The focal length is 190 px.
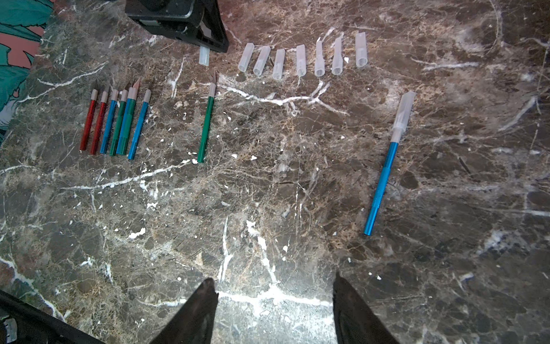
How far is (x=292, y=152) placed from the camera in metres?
0.239

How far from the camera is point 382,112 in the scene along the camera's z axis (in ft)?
0.716

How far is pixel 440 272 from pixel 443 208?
0.179 feet

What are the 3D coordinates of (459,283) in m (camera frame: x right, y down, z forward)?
(0.166, 0.087, 0.170)

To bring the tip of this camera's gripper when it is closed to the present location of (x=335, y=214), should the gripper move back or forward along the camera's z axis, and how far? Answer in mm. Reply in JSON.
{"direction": "forward", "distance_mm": 116}

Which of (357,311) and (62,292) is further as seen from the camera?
(62,292)

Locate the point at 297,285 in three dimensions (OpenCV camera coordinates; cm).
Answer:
(2.8, 10.9, 20.7)

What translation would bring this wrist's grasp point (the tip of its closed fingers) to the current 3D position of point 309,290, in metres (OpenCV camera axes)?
(0.039, 0.061, 0.108)

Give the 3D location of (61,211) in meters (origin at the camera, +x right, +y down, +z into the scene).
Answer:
(-0.374, 0.056, 0.341)

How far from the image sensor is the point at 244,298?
22.1 centimetres

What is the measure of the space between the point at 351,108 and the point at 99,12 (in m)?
0.594

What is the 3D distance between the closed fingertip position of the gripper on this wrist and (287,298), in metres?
0.134

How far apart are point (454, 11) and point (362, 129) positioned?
0.525 feet

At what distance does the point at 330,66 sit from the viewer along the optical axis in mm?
248

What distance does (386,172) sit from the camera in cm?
19.8

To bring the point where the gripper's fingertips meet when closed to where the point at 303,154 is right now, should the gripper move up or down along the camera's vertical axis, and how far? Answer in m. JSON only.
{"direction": "up", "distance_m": 0.076}

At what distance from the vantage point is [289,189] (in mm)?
231

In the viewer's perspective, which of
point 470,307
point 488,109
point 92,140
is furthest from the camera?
point 92,140

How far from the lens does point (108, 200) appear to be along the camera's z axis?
1.028 ft

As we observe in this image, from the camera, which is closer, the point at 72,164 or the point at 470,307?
the point at 470,307

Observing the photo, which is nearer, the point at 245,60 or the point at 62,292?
the point at 245,60

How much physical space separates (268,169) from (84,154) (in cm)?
35.8

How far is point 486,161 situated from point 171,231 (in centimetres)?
36.2

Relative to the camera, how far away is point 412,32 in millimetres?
226

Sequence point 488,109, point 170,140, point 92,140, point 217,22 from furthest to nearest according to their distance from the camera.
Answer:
point 92,140
point 170,140
point 217,22
point 488,109

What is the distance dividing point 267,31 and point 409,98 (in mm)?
215

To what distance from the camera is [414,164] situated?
0.651ft
